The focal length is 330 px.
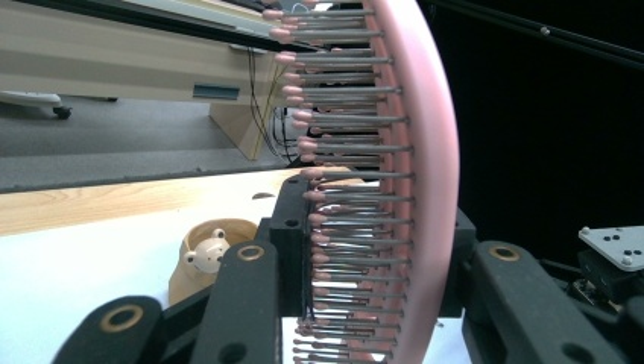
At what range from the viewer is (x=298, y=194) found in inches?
3.82

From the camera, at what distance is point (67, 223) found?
1.206 ft

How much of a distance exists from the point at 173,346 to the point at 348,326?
1.80 inches

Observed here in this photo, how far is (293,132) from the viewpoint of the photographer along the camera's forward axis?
2.018m

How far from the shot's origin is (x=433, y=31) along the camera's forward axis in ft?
4.425

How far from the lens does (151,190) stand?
459 mm

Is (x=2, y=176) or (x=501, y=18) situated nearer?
(x=501, y=18)

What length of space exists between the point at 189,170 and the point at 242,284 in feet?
5.322

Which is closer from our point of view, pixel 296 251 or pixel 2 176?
pixel 296 251

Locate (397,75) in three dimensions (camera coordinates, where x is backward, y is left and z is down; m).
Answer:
(-0.070, -0.016, -0.023)

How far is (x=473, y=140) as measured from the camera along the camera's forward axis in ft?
4.122

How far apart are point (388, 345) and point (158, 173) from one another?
1573 millimetres

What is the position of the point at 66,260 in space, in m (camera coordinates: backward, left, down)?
(-0.311, 0.244, 0.074)

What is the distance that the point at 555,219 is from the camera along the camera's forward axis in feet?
3.360

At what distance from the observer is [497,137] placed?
3.815 ft

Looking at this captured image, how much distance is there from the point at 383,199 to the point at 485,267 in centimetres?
2.6

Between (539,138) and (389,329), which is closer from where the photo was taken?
(389,329)

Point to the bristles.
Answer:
(357,188)
